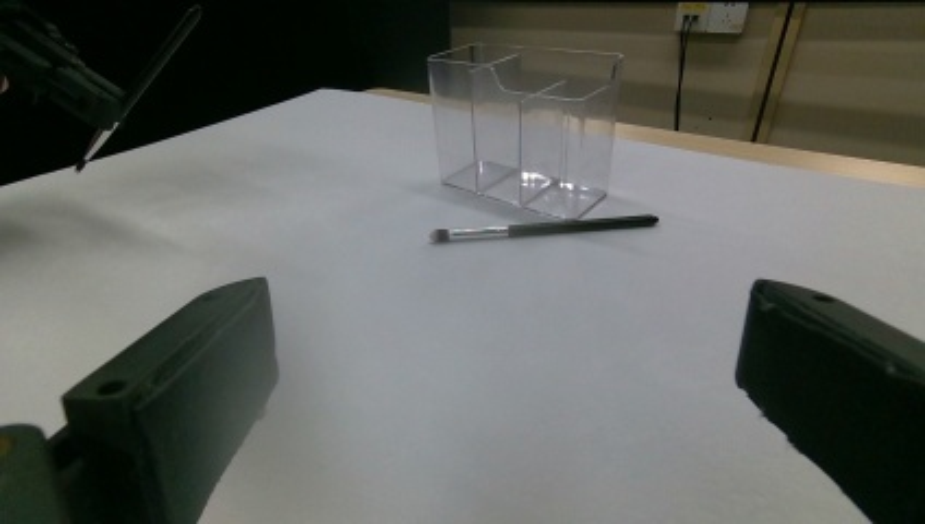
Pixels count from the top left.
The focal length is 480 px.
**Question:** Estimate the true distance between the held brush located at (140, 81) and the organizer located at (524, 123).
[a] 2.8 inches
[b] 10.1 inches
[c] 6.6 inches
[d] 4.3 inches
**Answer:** b

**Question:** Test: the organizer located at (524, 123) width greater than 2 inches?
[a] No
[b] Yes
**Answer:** b

